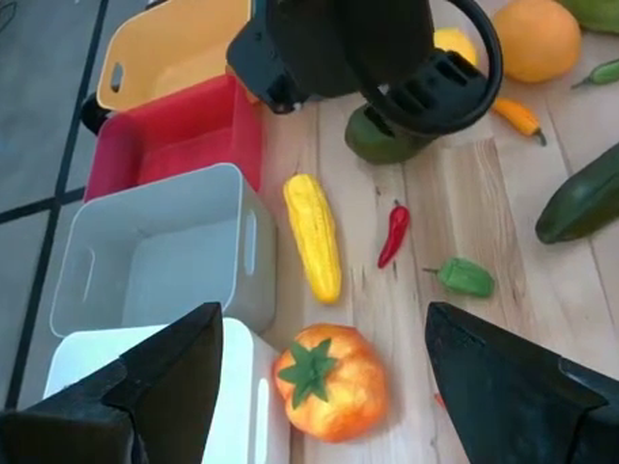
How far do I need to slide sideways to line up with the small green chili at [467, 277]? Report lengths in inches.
right 4.8 in
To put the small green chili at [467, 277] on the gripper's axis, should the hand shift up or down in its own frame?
down
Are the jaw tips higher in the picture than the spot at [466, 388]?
yes
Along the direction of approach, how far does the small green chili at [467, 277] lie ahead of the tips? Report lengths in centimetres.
about 19.3 cm
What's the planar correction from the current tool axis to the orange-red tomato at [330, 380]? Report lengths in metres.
right 0.020 m, down 0.123 m
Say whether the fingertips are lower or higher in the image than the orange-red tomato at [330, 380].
higher
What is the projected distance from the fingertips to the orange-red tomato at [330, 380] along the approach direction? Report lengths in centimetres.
about 14.4 cm
